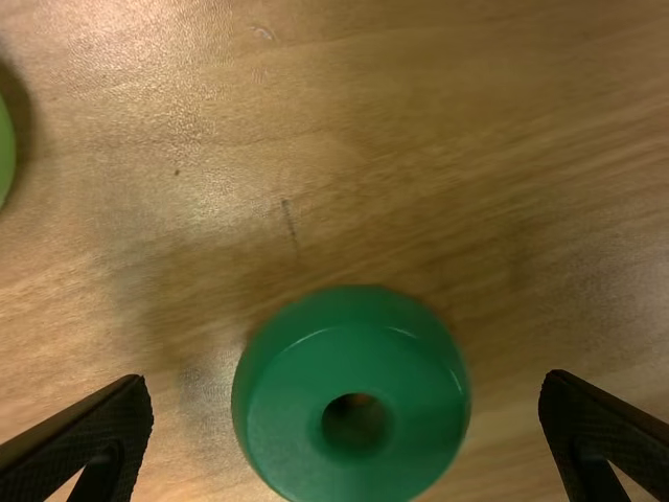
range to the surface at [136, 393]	7.6 centimeters
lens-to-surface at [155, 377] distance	10.8 centimeters
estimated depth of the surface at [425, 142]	9.7 centimeters
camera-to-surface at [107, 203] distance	9.6 centimeters
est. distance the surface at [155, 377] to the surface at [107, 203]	4.7 centimeters
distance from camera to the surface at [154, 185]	9.6 centimeters
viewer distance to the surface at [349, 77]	9.3 centimeters
